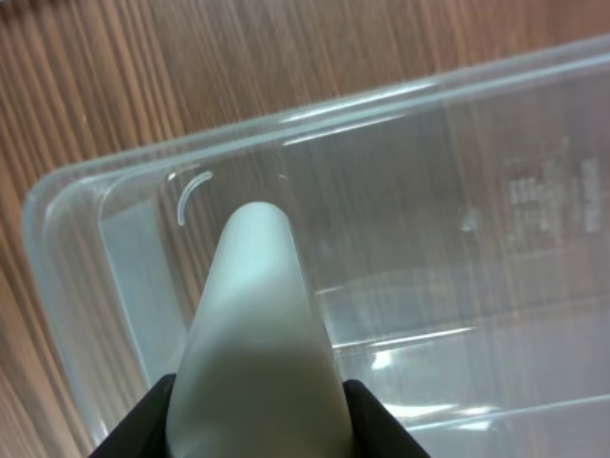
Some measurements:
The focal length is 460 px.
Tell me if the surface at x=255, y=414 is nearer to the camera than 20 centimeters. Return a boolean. True
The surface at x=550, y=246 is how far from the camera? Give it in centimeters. I'd estimate 23.9 centimeters.
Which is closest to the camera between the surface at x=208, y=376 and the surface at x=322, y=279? The closer one is the surface at x=208, y=376.
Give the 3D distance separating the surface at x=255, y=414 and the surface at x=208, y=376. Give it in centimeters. Around 1.1 centimeters.
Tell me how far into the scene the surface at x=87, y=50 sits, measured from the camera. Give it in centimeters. Roughly 21.3 centimeters from the viewpoint.
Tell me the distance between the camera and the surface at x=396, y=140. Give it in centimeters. The camera is 22.6 centimeters from the surface at x=396, y=140.
